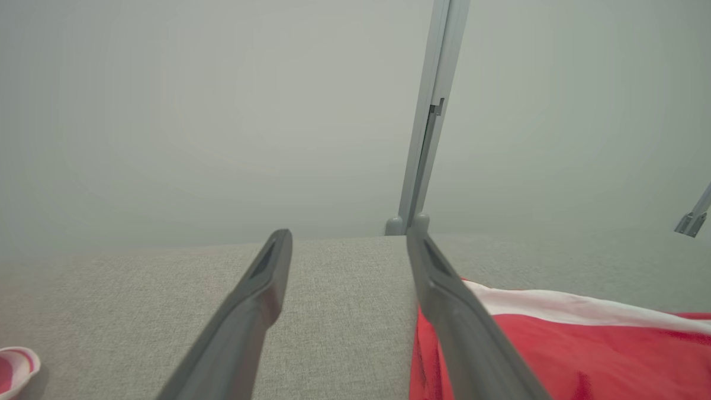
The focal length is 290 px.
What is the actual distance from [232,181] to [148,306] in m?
0.363

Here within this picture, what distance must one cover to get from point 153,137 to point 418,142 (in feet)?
1.637

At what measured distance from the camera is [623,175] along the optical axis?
762 mm

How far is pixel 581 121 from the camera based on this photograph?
26.29 inches

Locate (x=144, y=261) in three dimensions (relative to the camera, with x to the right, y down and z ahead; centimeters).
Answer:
(-22.1, 6.5, 29.5)

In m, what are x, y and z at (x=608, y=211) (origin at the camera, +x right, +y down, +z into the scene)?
(0.733, 0.032, 0.814)

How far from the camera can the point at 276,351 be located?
20.0 centimetres

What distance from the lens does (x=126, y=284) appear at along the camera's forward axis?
25.9 centimetres

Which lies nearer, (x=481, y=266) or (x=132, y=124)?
(x=481, y=266)

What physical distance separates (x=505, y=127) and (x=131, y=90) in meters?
0.718

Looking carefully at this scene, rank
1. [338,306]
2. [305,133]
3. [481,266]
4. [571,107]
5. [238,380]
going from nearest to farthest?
[238,380], [338,306], [481,266], [305,133], [571,107]

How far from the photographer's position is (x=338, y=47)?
0.507 m

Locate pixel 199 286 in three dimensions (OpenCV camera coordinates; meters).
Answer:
(-0.143, 0.080, 0.260)

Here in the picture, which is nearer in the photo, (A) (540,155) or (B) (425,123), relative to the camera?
(B) (425,123)

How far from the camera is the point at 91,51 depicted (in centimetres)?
43.2

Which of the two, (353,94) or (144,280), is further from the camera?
(353,94)

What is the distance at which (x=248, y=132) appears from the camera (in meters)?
0.536

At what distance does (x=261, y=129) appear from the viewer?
1.767 feet

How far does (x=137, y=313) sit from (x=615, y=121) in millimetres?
965

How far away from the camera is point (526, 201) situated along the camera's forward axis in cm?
75.0

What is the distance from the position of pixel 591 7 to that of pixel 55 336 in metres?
0.906

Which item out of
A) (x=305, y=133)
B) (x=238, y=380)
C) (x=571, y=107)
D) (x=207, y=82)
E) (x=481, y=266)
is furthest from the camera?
(x=571, y=107)

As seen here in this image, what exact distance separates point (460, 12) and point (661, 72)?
1.737ft
